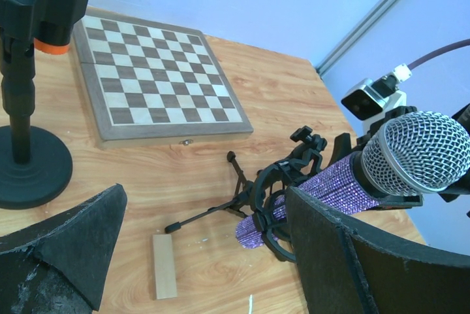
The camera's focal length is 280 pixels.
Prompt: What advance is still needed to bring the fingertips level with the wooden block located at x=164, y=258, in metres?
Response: Around 0.043 metres.

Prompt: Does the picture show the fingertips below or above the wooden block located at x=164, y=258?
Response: Above.

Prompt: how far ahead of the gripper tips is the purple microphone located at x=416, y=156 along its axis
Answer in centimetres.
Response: Around 2.9 centimetres.

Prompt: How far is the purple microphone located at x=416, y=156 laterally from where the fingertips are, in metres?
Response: 0.130 metres right.

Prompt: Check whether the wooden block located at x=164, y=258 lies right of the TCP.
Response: No.

